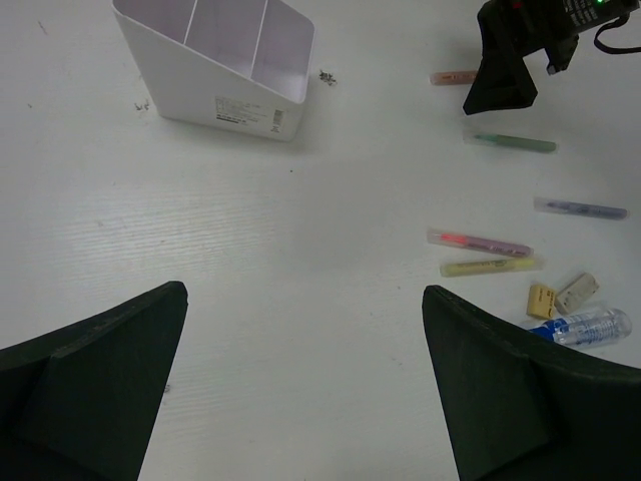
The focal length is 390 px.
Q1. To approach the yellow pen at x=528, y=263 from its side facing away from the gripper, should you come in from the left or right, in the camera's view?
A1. Right

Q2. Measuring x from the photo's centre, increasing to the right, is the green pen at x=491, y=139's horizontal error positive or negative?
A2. Positive

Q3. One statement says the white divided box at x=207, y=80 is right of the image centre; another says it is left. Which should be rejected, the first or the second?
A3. The first

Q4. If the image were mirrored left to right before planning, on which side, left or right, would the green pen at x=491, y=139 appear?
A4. Left

